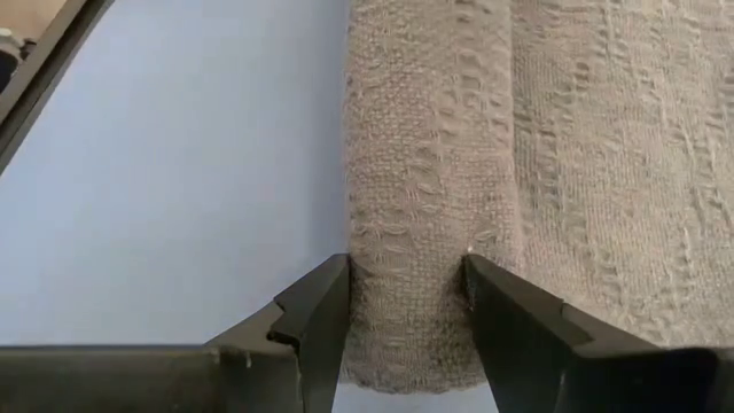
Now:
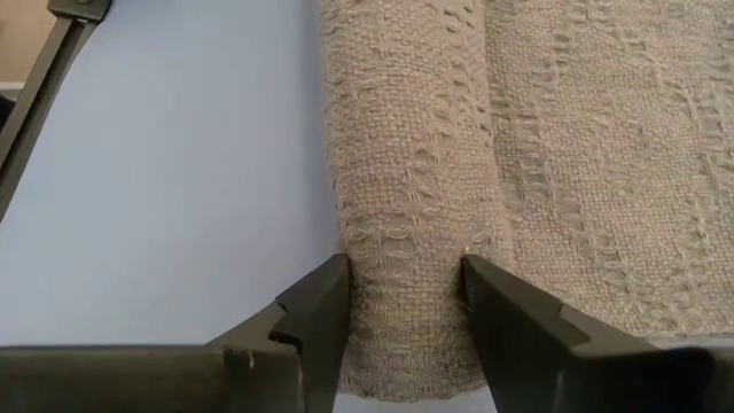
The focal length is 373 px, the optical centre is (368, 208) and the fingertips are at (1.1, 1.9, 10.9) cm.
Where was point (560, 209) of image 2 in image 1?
[568, 221]
